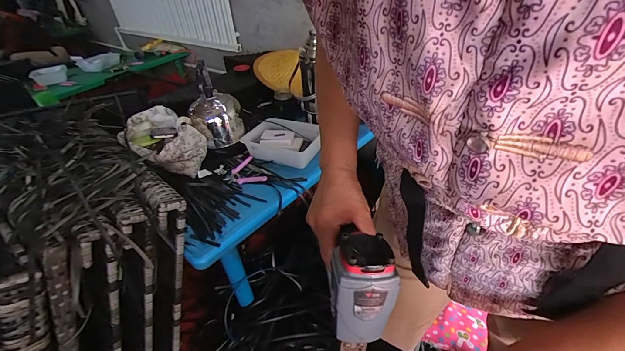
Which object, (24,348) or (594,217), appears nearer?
(594,217)

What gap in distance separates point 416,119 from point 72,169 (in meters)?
0.907

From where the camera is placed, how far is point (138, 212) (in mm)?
668

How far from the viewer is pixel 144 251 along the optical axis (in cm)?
70.9

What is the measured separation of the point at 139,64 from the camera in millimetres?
2367

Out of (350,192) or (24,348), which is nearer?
(350,192)

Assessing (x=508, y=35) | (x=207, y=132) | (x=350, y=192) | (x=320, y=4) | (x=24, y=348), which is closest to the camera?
(x=508, y=35)

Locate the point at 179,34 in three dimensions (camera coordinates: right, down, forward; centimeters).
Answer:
(-104.2, -110.8, 230.8)

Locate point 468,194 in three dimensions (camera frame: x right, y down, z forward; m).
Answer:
(0.086, 0.010, 0.162)

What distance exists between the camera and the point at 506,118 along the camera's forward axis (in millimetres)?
135

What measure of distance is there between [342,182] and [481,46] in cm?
25.9

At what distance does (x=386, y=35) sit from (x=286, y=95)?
3.815ft

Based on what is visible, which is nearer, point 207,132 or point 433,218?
point 433,218

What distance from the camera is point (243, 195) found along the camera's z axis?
3.084ft

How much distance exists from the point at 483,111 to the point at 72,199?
86.6cm

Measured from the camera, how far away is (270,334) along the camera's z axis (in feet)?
3.290

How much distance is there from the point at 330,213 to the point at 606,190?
257mm

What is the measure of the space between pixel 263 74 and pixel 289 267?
3.010 feet

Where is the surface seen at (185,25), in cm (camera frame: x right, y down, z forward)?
(-97.1, -115.1, 225.3)

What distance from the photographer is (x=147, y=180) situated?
0.760 m

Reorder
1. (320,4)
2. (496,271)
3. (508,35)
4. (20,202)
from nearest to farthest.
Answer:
(508,35)
(320,4)
(496,271)
(20,202)

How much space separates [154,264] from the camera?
734 mm

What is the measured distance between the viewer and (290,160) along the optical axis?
1.053 m
